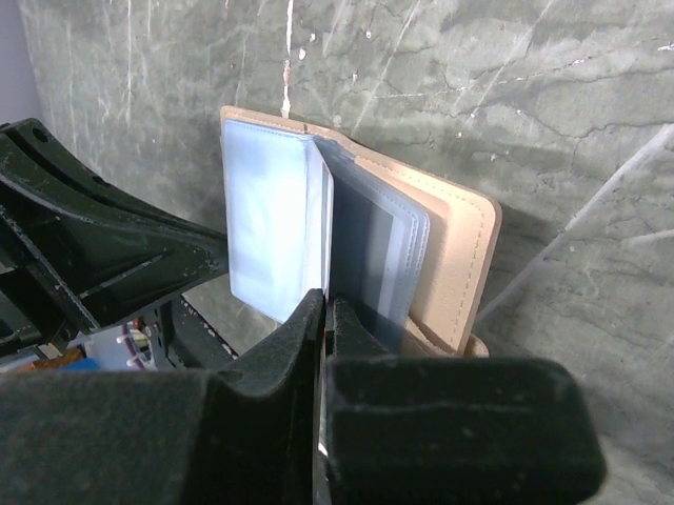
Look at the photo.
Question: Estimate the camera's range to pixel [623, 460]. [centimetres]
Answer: The depth is 11.5 cm.

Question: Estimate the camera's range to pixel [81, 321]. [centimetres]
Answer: The depth is 20.4 cm.

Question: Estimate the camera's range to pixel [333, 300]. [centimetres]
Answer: The depth is 14.4 cm.

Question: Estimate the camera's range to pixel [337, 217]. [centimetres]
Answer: The depth is 15.6 cm.

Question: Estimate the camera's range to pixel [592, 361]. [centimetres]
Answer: The depth is 11.4 cm.

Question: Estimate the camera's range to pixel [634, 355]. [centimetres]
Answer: The depth is 10.6 cm.

